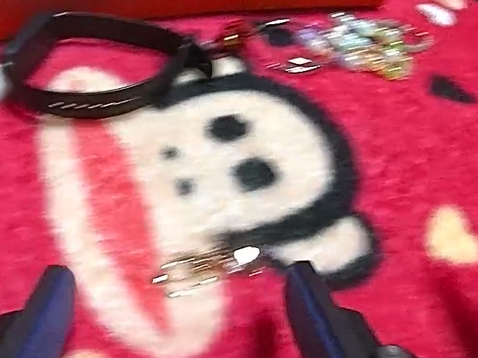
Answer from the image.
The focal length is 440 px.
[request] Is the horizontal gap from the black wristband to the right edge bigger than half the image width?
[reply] yes
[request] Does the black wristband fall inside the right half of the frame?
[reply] no
